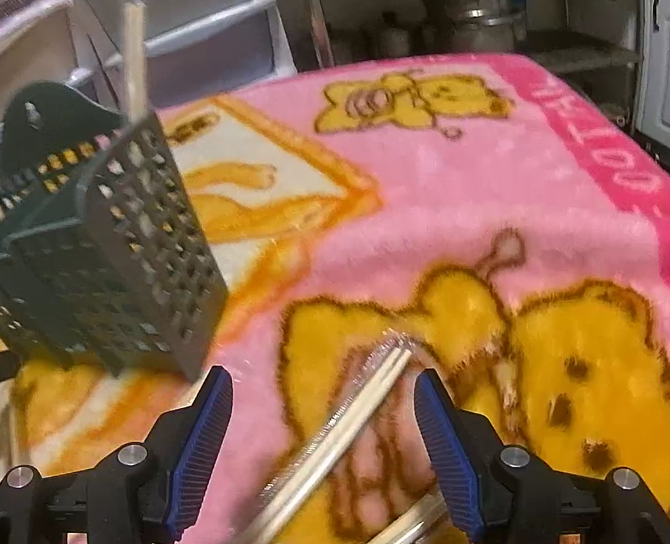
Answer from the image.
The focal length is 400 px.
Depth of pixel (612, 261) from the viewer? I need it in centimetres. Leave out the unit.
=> 19.4
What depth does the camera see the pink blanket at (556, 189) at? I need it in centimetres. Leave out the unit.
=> 25.6
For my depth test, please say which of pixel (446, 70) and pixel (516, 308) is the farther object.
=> pixel (446, 70)
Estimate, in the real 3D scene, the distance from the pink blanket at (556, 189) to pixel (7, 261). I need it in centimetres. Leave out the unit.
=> 34.5
